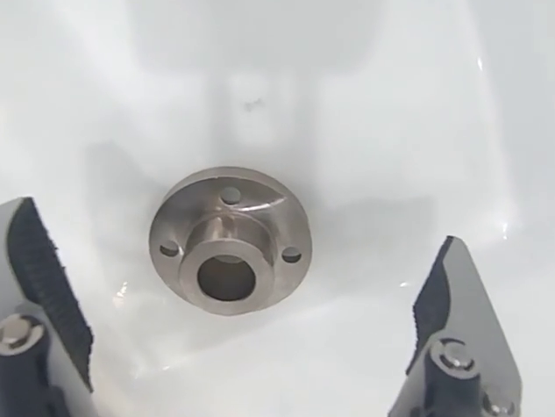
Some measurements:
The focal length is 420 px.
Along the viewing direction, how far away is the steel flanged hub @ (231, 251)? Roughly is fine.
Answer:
Approximately 13 cm.
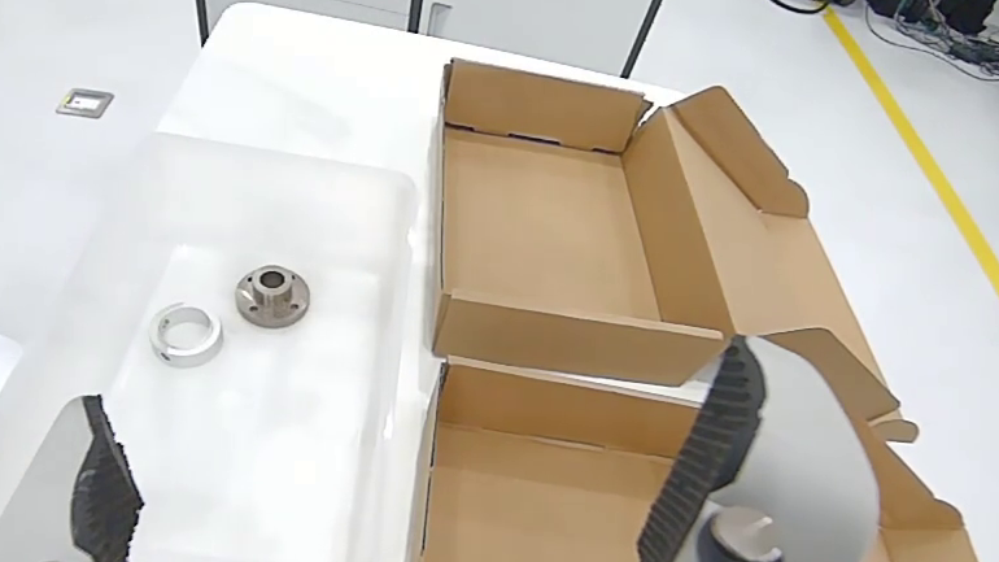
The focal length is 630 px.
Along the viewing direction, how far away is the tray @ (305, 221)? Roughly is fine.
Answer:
Approximately 50 cm.
